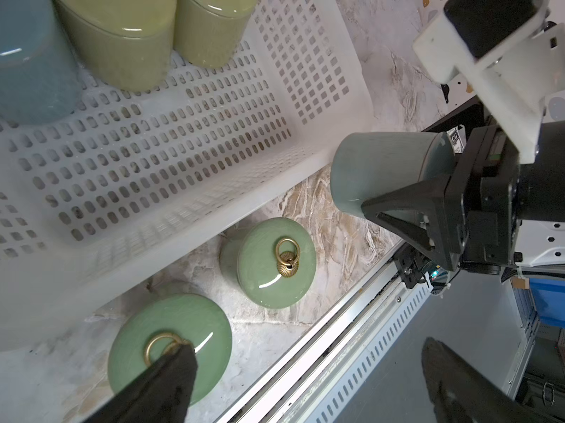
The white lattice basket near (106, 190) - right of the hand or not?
No
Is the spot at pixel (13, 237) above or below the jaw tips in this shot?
Above
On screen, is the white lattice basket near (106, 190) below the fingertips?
No
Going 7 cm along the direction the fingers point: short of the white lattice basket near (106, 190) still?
Yes
